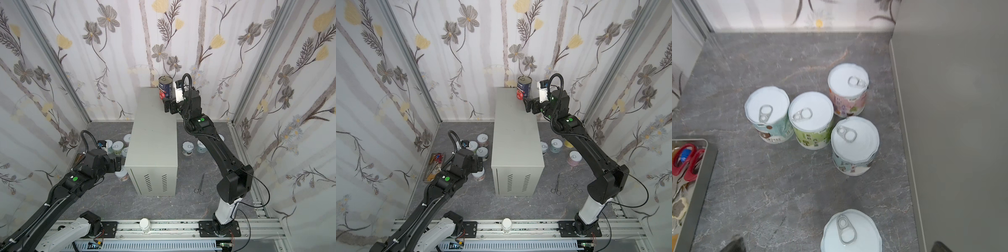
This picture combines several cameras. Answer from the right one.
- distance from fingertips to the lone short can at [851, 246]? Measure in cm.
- Roughly 14.9 centimetres.
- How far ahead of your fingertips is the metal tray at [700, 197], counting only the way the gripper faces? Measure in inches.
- Roughly 6.8 inches.
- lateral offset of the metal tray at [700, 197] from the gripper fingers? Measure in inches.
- Left: 8.5 inches.
